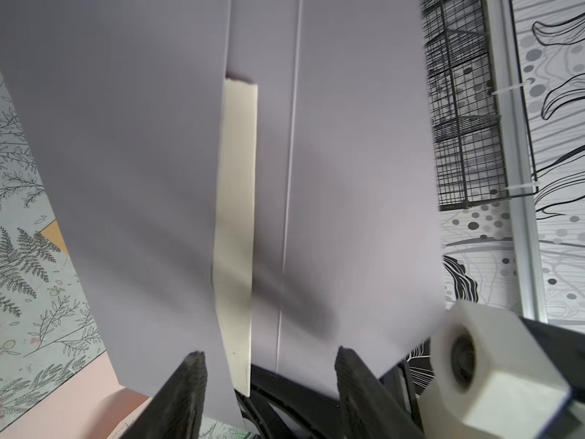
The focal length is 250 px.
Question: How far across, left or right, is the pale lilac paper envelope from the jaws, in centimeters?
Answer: 4.7 to the left

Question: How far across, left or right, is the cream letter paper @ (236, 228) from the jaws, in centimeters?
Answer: 1.2 to the left

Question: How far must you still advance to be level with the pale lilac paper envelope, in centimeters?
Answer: 2.6

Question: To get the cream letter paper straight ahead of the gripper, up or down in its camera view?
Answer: up

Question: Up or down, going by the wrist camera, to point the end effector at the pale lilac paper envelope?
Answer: up

